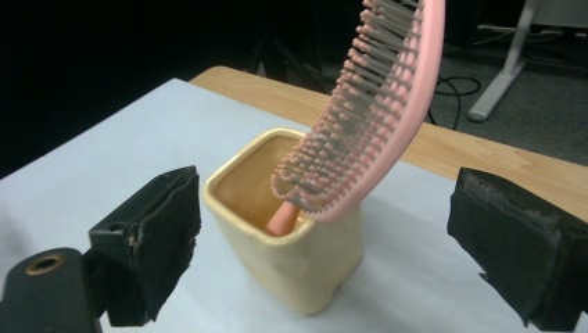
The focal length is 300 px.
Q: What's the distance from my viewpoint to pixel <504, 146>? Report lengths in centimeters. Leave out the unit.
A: 33.7
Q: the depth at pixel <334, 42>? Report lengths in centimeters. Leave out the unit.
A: 148.1
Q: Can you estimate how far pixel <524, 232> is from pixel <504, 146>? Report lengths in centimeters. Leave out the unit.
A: 33.0
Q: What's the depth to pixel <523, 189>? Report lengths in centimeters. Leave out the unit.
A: 7.6
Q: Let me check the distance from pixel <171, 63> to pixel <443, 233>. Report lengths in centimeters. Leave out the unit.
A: 126.5
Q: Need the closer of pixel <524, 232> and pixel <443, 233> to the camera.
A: pixel <524, 232>
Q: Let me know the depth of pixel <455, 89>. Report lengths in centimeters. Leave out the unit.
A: 139.7
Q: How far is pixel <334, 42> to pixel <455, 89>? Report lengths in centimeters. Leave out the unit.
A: 61.2
